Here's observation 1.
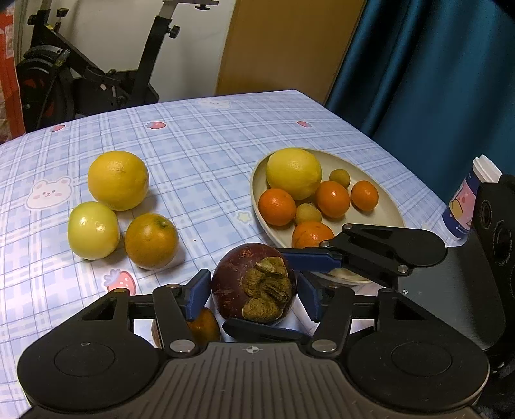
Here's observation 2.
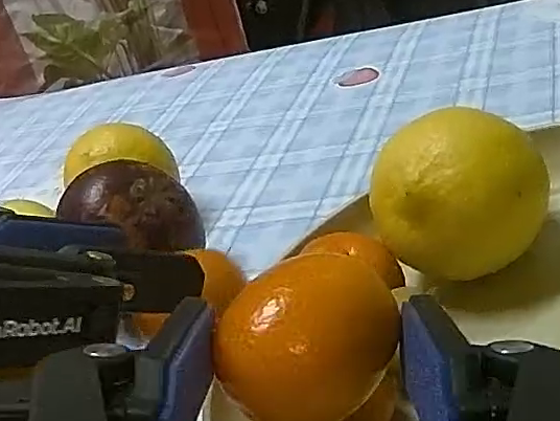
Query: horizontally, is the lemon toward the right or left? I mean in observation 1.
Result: left
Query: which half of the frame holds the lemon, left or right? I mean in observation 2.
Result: right
